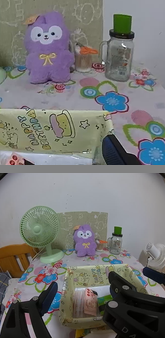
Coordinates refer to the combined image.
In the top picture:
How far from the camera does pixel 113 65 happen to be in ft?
1.55

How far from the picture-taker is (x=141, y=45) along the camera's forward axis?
60.0 centimetres

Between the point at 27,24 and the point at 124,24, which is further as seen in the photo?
the point at 27,24

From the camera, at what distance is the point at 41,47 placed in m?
0.45

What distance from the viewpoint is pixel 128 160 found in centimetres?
8.8

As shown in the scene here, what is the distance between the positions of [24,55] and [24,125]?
0.41m

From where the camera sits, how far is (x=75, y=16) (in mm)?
530

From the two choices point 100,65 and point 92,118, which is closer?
point 92,118

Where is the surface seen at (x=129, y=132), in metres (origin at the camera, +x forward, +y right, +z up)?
(0.318, 0.096, -0.096)

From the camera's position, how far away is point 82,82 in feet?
1.58

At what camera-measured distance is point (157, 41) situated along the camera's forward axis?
0.60 meters

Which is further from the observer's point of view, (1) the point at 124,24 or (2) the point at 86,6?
(2) the point at 86,6

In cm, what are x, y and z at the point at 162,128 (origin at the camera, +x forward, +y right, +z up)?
(32.9, 17.4, -9.2)

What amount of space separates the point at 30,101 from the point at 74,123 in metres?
0.21

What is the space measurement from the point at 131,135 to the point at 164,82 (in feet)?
1.54

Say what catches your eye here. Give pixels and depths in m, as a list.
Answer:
- green lid [122, 24]: 0.424 m
- purple plush toy [47, 48]: 0.450 m
- cotton swab cup [83, 60]: 0.516 m

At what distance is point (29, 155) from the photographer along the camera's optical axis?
24.5 cm

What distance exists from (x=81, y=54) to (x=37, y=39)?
5.41 inches
